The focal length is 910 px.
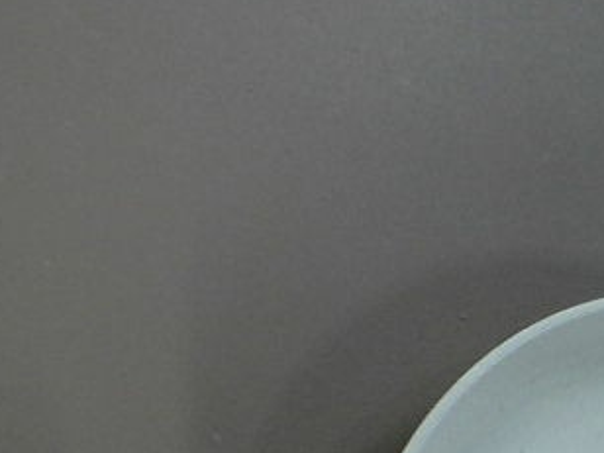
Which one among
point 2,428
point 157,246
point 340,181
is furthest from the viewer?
point 340,181

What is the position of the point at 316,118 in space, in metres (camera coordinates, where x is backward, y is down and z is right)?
(-0.260, -0.030, 0.004)

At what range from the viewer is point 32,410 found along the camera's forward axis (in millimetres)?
216

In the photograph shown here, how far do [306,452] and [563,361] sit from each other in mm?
68

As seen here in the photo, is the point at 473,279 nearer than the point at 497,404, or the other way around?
the point at 497,404

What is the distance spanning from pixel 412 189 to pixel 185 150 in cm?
6.6

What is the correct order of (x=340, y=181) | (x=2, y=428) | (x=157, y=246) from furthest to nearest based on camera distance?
1. (x=340, y=181)
2. (x=157, y=246)
3. (x=2, y=428)

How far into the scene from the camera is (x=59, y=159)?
0.23m

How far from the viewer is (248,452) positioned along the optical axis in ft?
0.76

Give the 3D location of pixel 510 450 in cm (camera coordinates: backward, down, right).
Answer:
(-24.2, 5.7, 5.3)

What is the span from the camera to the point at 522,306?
268 millimetres

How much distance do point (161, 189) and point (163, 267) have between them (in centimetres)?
2.1

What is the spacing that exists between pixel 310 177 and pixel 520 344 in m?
0.07

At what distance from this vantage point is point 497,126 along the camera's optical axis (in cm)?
27.9

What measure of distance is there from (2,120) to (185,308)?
6.8cm

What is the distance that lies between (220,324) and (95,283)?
3.4cm

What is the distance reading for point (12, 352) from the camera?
217mm

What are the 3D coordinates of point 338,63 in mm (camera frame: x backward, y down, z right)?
(-266, -47, 10)

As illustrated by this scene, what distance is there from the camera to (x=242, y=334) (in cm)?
23.8

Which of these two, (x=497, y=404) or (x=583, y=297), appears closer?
(x=497, y=404)

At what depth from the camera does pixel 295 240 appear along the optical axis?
0.818ft

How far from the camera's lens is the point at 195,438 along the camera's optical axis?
0.23 m
